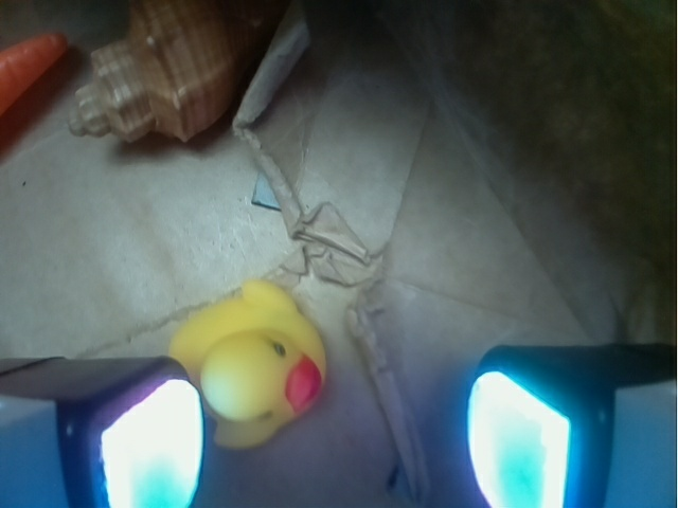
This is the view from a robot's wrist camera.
how far away is the crumpled paper ridge at (329, 238) from the camera in this shot
In cm, please. Number only. Answer: 9.0
Which of the yellow duck at (253, 365) and the spot at (363, 327) is at the front, depth-wise? Answer: yellow duck at (253, 365)
How far from the camera would you say the spot at (337, 31) is, in cm? Number only. Answer: 9.4
How far off is the spot at (197, 346) from whoever took this picture, in cm? Number only. Answer: 7.3
Is the spot at (262, 395) farther from the camera than the spot at (552, 207)? Answer: No.
Camera-to-spot at (321, 184) range, in cm? Number only. Answer: 9.2
